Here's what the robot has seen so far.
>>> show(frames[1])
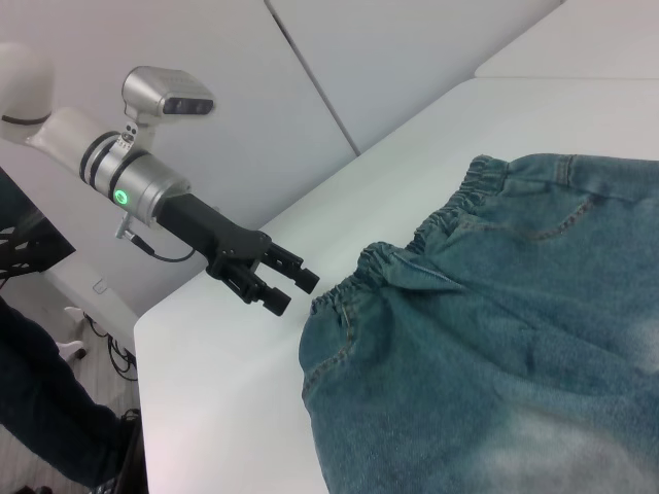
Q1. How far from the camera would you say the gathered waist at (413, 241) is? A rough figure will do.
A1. around 0.58 meters

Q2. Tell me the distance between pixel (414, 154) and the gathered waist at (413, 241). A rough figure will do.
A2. around 0.24 meters

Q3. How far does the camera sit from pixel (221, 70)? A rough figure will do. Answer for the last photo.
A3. around 0.79 meters

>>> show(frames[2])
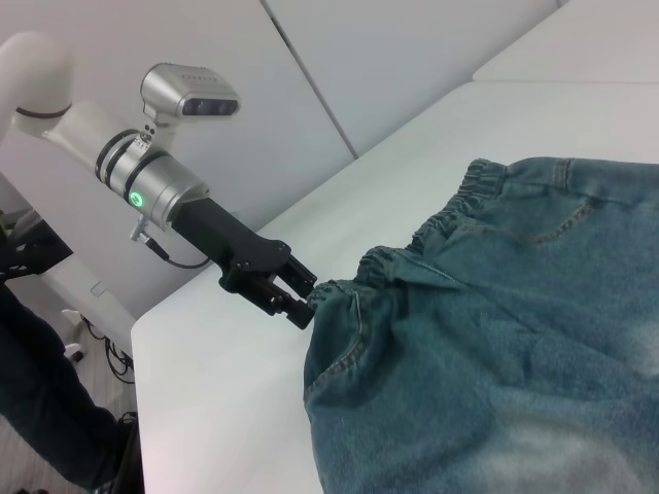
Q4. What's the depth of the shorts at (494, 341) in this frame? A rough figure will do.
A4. around 0.42 meters

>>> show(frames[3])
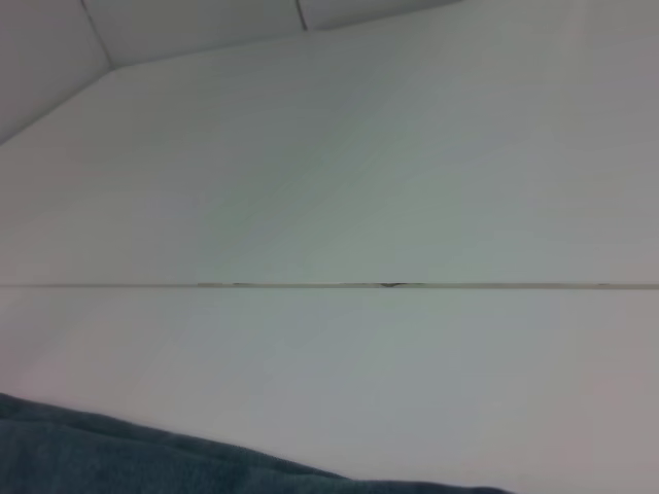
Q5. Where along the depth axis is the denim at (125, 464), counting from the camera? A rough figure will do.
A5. around 0.31 meters

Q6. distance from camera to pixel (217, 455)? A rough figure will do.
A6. around 0.30 meters

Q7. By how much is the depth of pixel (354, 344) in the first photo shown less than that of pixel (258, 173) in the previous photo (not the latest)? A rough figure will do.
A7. 0.34 meters

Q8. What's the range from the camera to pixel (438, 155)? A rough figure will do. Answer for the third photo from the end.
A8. around 0.74 meters

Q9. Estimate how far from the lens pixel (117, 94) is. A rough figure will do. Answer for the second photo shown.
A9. around 0.74 meters

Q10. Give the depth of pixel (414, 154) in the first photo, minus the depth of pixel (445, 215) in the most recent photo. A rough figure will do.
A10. 0.36 meters

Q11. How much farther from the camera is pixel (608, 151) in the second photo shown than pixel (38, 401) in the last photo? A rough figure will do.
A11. 0.16 meters

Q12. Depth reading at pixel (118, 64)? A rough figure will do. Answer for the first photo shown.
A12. around 0.74 meters

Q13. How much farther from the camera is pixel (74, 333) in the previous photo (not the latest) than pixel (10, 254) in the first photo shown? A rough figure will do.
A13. 1.50 meters

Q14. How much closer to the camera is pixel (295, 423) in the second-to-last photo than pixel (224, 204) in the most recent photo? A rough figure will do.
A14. 0.07 meters

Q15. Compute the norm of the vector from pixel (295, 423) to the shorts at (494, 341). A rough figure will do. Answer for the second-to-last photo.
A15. around 0.16 meters

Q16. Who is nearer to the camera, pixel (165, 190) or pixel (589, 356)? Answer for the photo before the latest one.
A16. pixel (589, 356)

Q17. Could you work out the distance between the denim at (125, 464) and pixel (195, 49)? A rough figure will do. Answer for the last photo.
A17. around 0.83 meters

